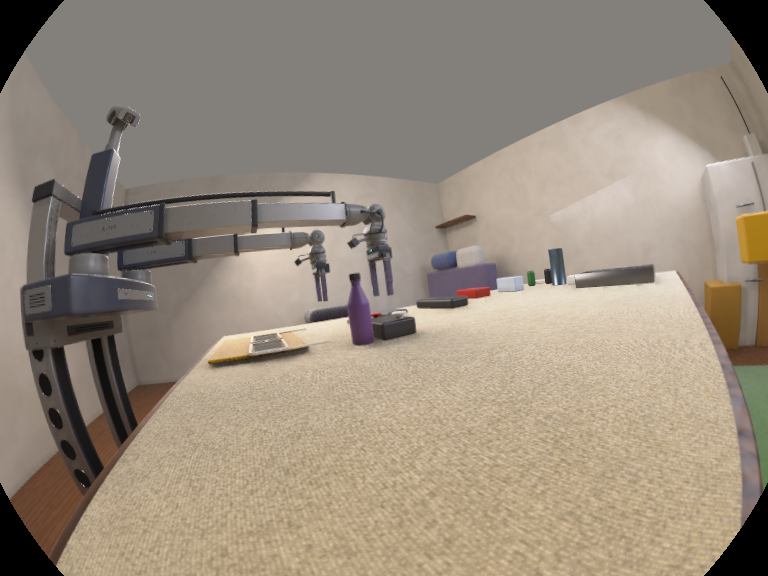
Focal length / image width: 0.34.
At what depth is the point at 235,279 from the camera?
9.730ft

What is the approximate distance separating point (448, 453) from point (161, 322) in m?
3.684

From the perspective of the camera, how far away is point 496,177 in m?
3.448

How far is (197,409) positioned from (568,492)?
1.443ft

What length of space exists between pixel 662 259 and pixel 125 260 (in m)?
3.952

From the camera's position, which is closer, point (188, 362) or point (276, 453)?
point (276, 453)

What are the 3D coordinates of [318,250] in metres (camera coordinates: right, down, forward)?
(-0.251, -0.144, 0.967)

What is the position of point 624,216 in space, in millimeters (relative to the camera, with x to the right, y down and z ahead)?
(2652, -789, 1910)

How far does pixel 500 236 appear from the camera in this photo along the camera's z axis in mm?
3587

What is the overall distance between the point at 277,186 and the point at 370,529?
3833 millimetres

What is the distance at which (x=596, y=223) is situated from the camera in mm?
2247

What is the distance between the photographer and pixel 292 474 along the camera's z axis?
16.8 cm

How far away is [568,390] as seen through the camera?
229mm

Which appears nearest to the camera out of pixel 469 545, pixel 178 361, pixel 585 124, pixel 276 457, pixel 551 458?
pixel 469 545

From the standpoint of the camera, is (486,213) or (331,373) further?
(486,213)

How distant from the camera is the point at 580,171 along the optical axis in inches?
89.76

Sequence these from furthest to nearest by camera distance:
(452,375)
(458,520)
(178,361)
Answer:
(178,361), (452,375), (458,520)

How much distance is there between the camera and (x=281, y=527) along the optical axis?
10.7cm

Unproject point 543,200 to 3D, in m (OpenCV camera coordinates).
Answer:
(2.103, -1.154, 2.843)

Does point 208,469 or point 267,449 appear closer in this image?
point 208,469

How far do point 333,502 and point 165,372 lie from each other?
3724mm

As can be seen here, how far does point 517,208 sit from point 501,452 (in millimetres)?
3776

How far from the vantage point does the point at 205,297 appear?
276.1 cm
